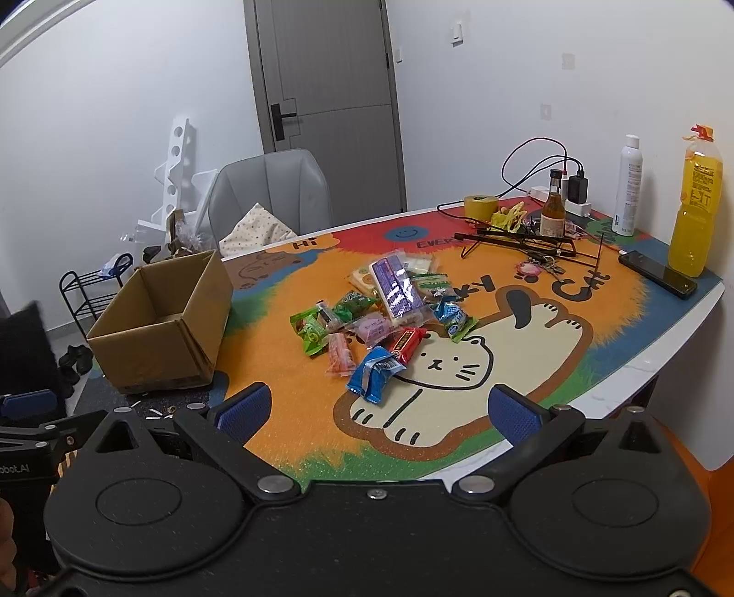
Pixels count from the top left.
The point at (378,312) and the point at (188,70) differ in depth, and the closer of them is the point at (378,312).
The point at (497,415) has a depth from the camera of 12 cm.
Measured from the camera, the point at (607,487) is 5 cm away.
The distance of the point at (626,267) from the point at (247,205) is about 127 cm.
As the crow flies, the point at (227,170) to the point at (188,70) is 108 cm.
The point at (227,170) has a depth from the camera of 122 cm.
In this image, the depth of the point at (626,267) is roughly 53 cm.
